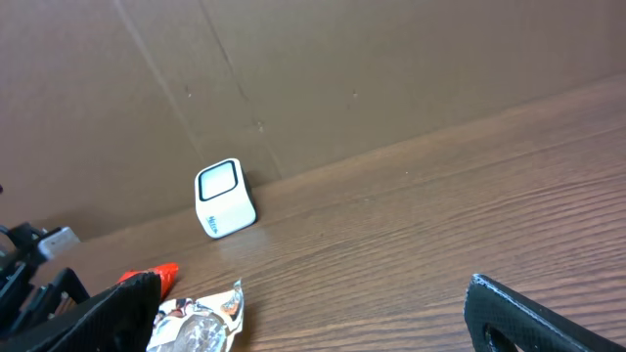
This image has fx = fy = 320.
How far does point (358, 266) lie from the point of view of this shot in millimeters?
361mm
How far does point (451, 105) lie from the point of view of this shot in millimeters?
569mm
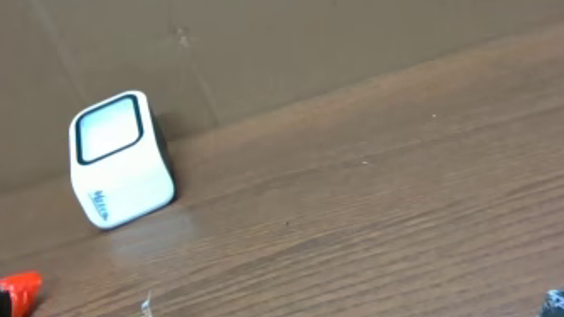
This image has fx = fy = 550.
How far does point (440, 115) lie from the point of view of this shot in millimeters?
497mm
How far does point (117, 196) lie from the point of view of this shot in millimeters?
523mm
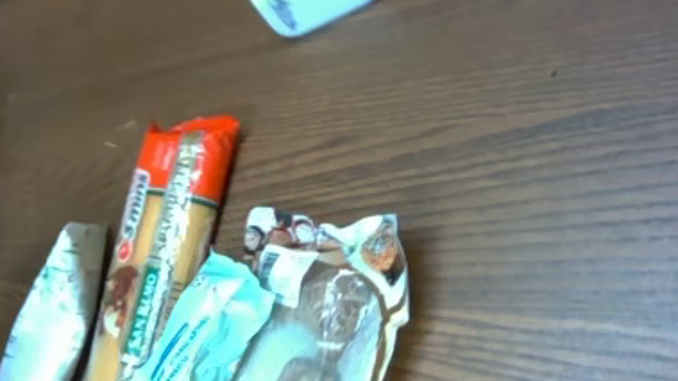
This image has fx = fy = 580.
How far does point (364, 349) lie from the point of view of this shot in millimeters?
326mm
How far does point (646, 262) lie from the point of view of this shot in millimeters?
310mm
